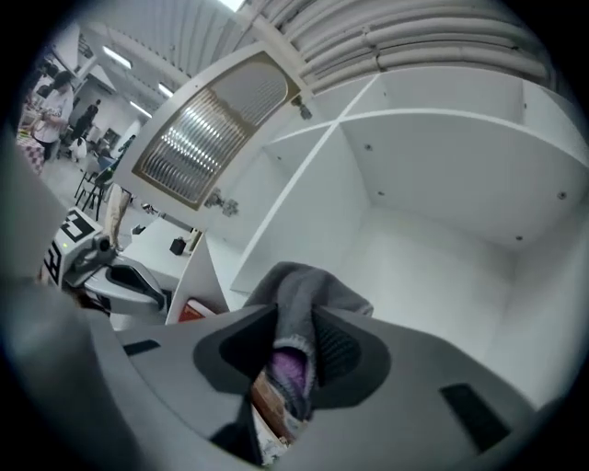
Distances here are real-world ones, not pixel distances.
est. distance the point at column 176, row 214 to the point at column 206, row 291 = 28.0 cm
est. distance the point at column 259, row 147 to the point at column 381, row 184 = 36.1 cm
est. distance the point at column 215, row 266 to the point at column 230, row 128 = 37.4 cm
farther object (the point at column 381, row 184 | the point at column 206, row 291) = the point at column 206, row 291
the point at column 259, row 147 depth estimate = 38.2 cm
depth offset the point at column 230, row 128 relative to the point at column 215, row 266 = 9.7 cm
the point at column 293, row 120 z-depth = 41.4 cm
